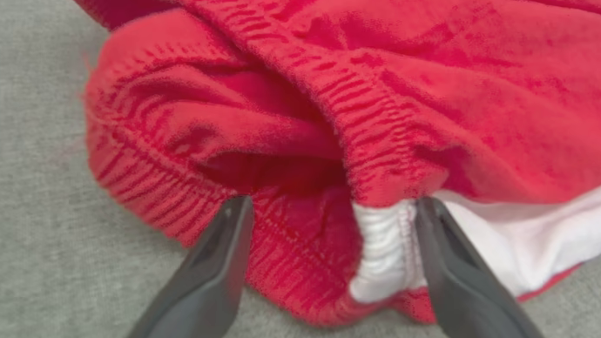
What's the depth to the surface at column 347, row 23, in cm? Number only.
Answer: 12.9
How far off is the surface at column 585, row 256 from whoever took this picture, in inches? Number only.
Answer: 4.8
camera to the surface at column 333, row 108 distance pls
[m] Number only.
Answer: 0.100
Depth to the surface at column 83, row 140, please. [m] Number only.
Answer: 0.134
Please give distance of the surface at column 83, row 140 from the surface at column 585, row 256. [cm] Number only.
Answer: 15.7
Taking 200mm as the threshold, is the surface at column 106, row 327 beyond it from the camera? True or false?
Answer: false
